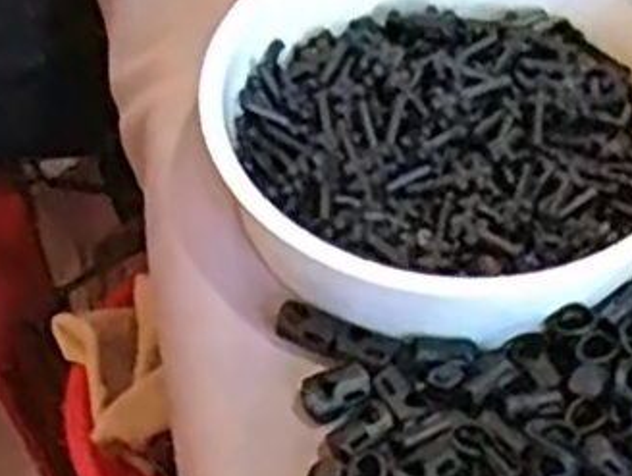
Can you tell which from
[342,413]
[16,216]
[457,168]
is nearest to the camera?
[342,413]

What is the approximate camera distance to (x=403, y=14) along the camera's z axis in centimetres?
45.8

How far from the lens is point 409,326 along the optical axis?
37.4 centimetres

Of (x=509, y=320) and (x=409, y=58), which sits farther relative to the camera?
(x=409, y=58)

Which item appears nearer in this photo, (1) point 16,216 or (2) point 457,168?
(2) point 457,168

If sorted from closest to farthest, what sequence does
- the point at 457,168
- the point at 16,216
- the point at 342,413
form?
the point at 342,413 → the point at 457,168 → the point at 16,216

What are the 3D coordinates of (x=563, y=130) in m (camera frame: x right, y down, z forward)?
(0.083, -0.036, 0.415)

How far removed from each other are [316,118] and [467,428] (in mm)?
126

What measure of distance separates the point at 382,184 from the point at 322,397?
0.080 m

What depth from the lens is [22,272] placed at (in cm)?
75.1

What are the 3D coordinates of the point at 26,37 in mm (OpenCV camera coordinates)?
(-163, -113, 709)

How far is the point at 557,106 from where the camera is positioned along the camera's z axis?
1.380 ft

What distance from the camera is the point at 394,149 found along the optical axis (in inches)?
16.45

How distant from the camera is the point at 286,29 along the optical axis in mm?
441

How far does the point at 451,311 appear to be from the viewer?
0.366 meters

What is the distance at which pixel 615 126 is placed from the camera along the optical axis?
1.378 feet

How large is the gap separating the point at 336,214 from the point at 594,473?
11.9cm

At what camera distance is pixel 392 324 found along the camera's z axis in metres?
0.374

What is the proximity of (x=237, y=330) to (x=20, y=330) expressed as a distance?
405 millimetres

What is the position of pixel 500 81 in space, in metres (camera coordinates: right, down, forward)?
(0.064, -0.054, 0.429)

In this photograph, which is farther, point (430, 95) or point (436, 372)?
point (430, 95)

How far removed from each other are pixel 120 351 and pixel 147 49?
179mm

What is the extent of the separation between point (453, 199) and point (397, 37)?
76 mm
